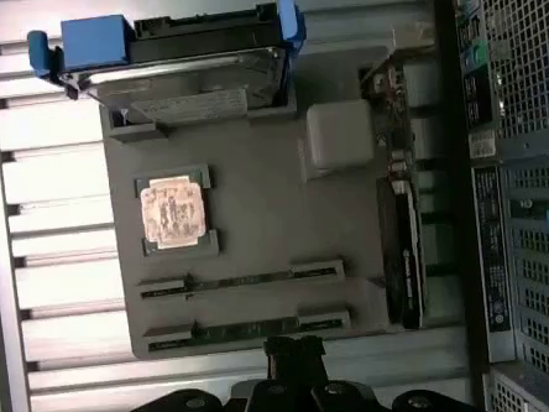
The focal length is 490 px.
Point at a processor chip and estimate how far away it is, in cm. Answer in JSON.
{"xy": [172, 204], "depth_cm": 34.1}
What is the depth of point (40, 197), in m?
0.361
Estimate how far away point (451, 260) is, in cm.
36.3
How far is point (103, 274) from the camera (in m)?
0.362
